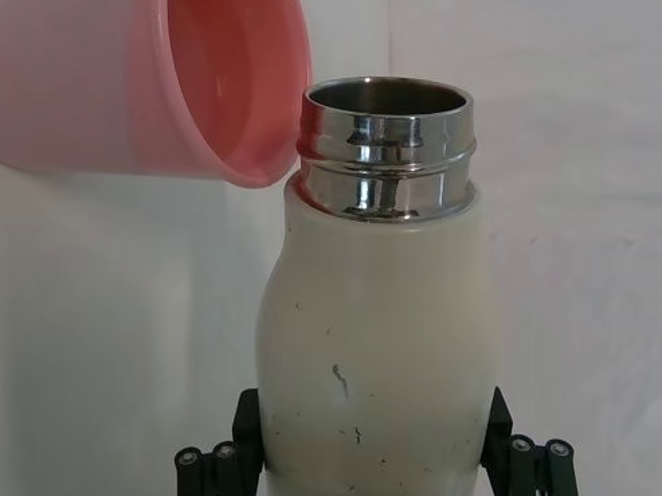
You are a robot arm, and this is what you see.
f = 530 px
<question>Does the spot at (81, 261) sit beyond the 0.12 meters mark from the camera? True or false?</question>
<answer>True</answer>
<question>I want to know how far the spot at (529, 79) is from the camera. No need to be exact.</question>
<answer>0.45 meters</answer>
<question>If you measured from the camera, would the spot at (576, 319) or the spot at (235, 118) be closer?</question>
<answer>The spot at (235, 118)</answer>
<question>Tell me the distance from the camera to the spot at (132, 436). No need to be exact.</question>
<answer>0.21 meters</answer>
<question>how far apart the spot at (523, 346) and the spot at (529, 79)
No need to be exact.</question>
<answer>0.23 meters</answer>
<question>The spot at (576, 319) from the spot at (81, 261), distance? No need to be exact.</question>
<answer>0.40 meters</answer>
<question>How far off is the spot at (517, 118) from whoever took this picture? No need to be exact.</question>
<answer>0.46 meters</answer>
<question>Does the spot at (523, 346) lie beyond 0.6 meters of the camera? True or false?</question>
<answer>False</answer>
